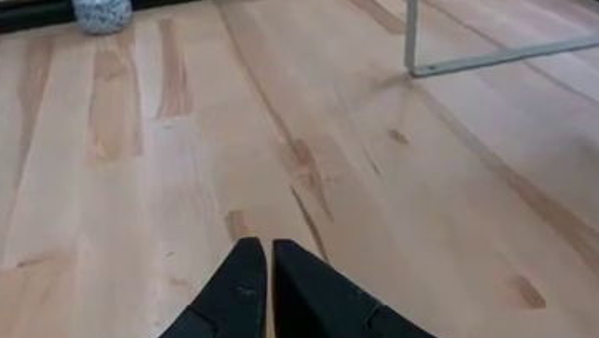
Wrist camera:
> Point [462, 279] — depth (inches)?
10.7
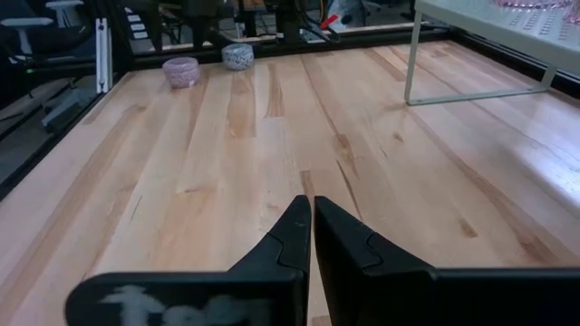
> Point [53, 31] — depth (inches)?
78.8
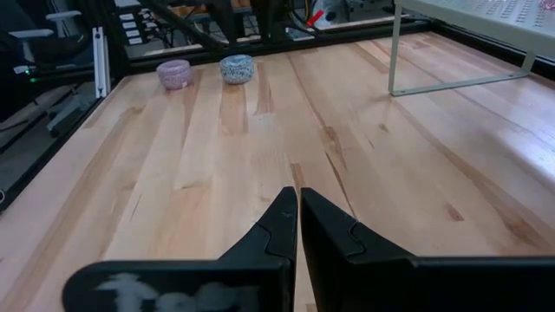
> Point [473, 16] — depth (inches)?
9.3
